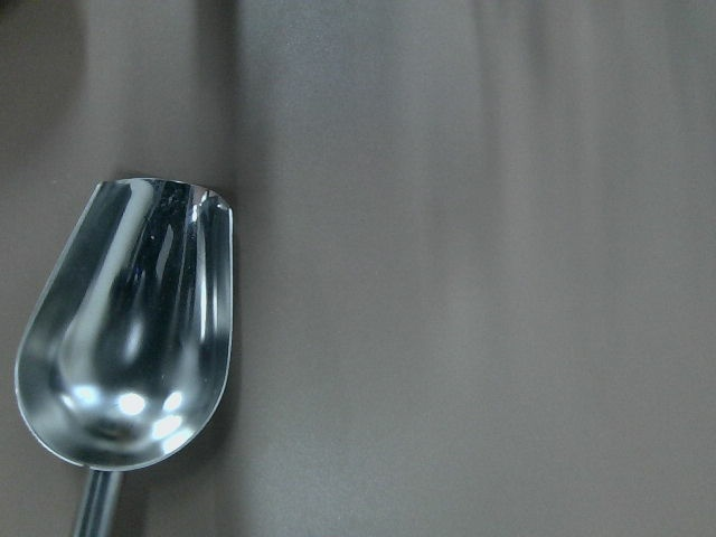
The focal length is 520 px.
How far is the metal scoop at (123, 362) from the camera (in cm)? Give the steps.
Real span ≈ 14.8 cm
Opposite edges: (75, 464), (205, 189)
Apparent span = √((205 - 75)² + (464 - 189)²) = 304 px
Distance from the camera = focal length · real span / apparent span = 520 · 14.8 / 304 = 25.3 cm
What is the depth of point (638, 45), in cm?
31.8
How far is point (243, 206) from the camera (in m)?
0.293
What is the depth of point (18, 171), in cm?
28.2
